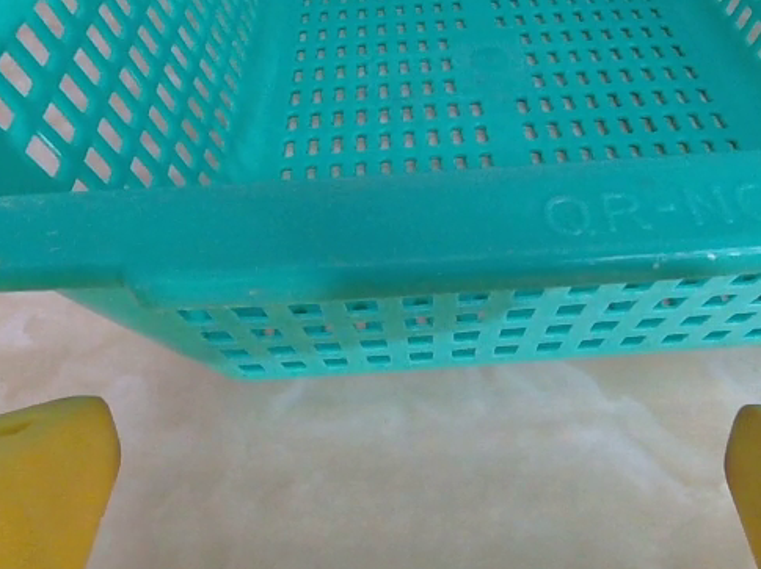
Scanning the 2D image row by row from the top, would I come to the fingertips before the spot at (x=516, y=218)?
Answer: No.
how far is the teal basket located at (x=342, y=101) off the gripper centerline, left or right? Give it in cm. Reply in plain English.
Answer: 3.1 centimeters to the left, roughly.
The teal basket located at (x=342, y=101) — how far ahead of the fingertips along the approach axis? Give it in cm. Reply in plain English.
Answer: Looks like 17.1 centimeters.
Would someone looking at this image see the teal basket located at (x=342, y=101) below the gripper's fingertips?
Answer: No.
